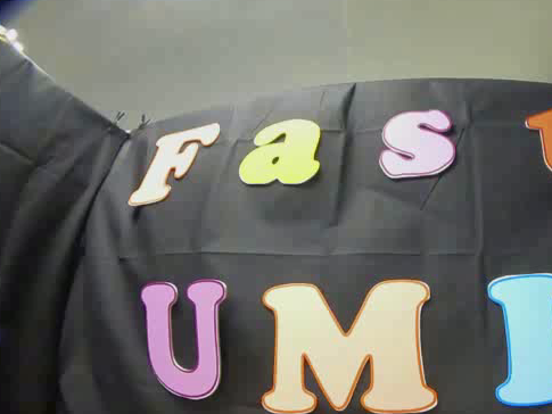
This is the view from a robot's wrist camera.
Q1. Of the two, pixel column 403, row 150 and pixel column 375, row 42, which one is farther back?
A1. Pixel column 375, row 42.

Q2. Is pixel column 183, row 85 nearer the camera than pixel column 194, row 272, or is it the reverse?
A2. Pixel column 194, row 272.

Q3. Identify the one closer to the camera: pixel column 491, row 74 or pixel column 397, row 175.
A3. Pixel column 397, row 175.

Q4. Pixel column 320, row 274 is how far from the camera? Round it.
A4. Roughly 78 centimeters.

